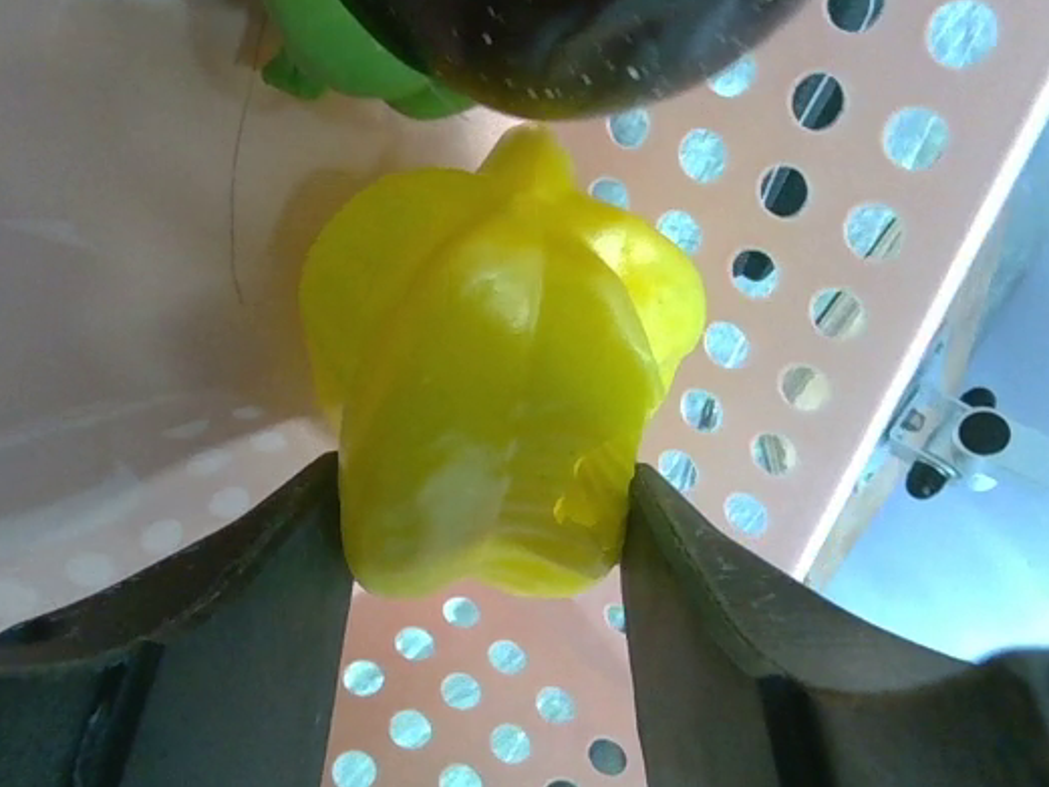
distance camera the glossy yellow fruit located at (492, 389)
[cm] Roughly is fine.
Roughly 11 cm
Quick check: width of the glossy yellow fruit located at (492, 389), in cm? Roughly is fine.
Roughly 5 cm
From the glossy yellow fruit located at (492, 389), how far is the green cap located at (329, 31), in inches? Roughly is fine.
Roughly 2 in
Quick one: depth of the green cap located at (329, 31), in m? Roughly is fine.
Roughly 0.09 m
